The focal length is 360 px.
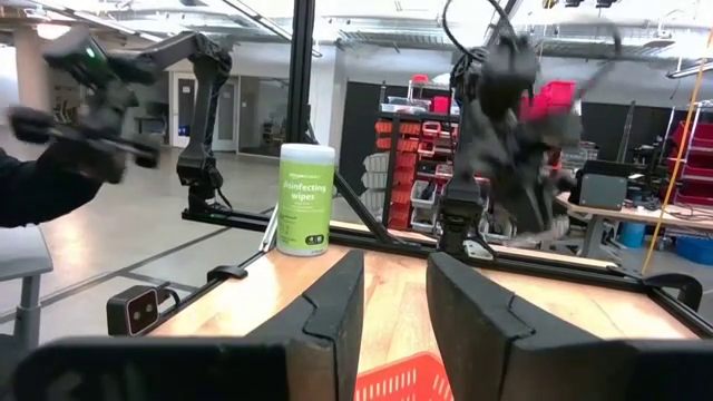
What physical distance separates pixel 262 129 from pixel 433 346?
5.318 m

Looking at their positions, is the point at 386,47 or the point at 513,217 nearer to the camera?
the point at 513,217

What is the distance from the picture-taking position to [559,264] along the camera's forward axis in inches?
30.48

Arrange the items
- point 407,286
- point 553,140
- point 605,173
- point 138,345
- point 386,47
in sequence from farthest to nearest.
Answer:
point 386,47 → point 605,173 → point 407,286 → point 553,140 → point 138,345

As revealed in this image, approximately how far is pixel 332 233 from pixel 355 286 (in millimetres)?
740

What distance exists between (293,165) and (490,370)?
62.3 centimetres

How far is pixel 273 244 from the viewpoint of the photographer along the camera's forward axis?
0.740m

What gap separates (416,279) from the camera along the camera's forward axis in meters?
0.663

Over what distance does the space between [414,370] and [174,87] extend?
5805 mm

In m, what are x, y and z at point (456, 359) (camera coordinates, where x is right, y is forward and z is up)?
(0.022, 0.082, -0.036)

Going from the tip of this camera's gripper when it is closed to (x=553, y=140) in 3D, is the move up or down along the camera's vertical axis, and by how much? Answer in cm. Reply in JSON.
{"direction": "up", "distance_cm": 9.0}

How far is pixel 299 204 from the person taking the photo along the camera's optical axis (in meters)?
0.680

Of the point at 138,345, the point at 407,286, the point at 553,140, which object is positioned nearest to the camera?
the point at 138,345

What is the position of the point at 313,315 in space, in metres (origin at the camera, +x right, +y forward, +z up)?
(-0.008, 0.066, -0.021)

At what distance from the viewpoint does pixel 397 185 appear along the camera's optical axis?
2768 mm

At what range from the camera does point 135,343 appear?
0.035 meters

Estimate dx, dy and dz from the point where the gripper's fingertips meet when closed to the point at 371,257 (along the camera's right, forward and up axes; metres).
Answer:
(0.017, 0.632, -0.096)

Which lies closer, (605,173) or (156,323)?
(156,323)

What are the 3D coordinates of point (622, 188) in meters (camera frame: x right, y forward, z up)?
(1.600, 2.167, 0.080)

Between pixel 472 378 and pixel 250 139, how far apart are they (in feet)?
18.634

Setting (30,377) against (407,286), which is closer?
(30,377)

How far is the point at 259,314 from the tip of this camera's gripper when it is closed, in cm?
43.1

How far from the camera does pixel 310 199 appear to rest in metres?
0.681

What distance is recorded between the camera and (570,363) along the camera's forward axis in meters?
0.044

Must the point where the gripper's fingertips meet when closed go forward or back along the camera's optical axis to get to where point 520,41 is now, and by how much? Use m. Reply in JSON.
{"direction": "forward", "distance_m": 0.318}

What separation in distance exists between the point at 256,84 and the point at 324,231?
16.725ft

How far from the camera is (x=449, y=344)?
0.280 ft
